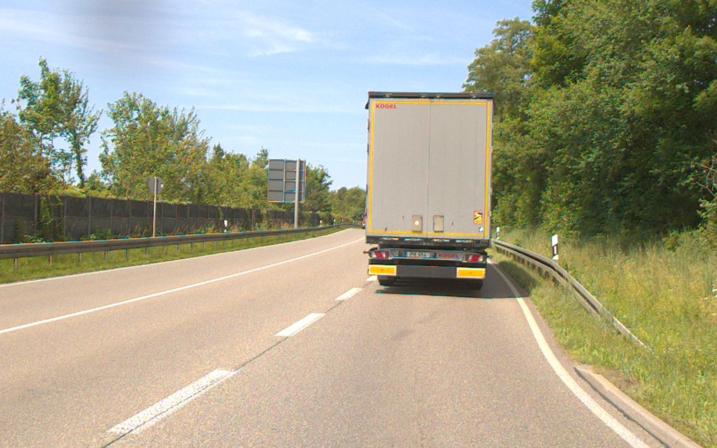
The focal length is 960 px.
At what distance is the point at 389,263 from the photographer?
19848mm

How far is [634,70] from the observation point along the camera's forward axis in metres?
31.4

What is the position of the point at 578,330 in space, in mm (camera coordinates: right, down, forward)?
(2971, 1376, 13270)

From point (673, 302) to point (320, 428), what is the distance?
1253 cm

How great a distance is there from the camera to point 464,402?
8454 millimetres

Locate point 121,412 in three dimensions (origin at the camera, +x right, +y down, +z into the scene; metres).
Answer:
(-1.82, 1.39, 7.36)

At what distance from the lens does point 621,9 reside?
98.6 feet

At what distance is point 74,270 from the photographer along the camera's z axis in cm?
2492

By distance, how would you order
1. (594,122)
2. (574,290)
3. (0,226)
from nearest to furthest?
(574,290), (0,226), (594,122)

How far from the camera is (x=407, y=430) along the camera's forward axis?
281 inches

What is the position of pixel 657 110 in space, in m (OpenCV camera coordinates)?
(9.12, -3.33, 30.13)

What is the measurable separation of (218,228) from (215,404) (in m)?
41.6

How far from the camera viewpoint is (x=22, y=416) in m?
7.17

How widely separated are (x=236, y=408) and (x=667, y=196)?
92.8ft

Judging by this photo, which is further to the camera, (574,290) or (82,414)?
(574,290)

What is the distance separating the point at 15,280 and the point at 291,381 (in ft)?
46.5

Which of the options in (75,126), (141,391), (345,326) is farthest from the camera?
(75,126)

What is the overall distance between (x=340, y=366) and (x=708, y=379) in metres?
3.55

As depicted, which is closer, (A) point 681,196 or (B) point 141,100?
(A) point 681,196

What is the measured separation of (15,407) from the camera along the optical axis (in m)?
7.51

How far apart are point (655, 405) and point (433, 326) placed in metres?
6.13

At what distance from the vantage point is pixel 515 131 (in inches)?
2212

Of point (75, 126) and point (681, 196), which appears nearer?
point (681, 196)
